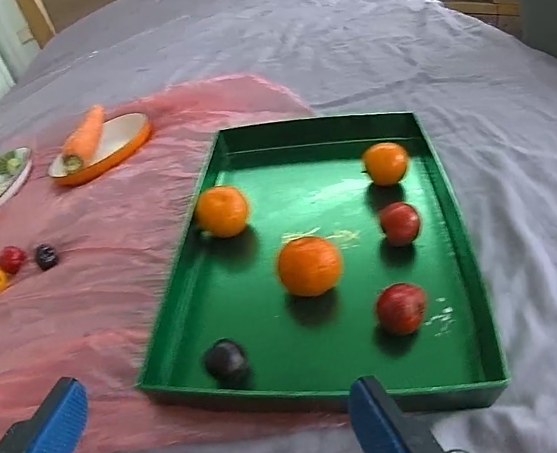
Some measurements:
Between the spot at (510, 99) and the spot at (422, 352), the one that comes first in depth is the spot at (422, 352).
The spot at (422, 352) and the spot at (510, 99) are 382mm apart.
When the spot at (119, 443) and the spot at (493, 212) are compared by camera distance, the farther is the spot at (493, 212).
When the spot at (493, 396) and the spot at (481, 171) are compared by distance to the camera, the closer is the spot at (493, 396).
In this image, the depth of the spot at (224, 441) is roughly 201mm.
